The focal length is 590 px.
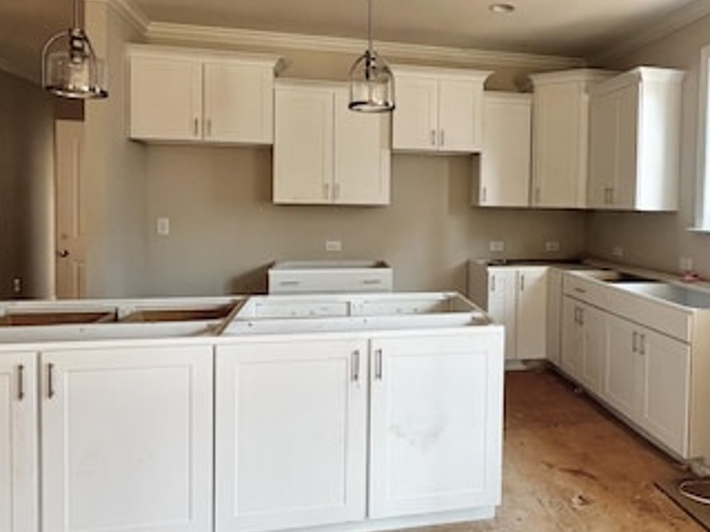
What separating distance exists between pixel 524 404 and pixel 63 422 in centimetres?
272

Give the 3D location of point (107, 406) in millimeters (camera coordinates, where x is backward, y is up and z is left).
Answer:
(-2386, -496, 853)

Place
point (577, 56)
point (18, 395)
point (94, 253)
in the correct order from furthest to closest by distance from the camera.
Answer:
point (577, 56) → point (94, 253) → point (18, 395)

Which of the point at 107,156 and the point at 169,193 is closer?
the point at 107,156

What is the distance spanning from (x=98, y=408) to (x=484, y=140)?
134 inches

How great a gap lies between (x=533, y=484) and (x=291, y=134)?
3053mm

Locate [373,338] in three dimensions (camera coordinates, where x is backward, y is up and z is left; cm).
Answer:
(-240, -28, -9)

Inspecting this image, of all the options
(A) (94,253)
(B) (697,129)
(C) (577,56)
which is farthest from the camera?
(C) (577,56)

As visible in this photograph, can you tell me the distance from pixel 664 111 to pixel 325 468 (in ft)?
10.1

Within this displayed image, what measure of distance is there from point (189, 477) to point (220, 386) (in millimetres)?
352

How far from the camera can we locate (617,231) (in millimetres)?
4571

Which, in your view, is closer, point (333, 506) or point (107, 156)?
point (333, 506)

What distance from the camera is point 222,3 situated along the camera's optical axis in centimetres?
411

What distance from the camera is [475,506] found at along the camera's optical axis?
2509 mm

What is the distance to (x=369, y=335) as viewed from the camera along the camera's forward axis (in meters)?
2.40

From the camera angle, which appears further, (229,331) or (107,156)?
(107,156)

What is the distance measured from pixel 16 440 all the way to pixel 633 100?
3.73 metres

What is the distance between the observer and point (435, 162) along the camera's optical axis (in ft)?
16.5

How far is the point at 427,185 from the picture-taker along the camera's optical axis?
5.06m

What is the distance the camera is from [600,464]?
3039 millimetres

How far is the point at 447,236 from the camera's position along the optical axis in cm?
511

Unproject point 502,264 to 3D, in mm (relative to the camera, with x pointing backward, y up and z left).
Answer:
(-4820, 9, -1254)

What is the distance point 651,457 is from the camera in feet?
10.1
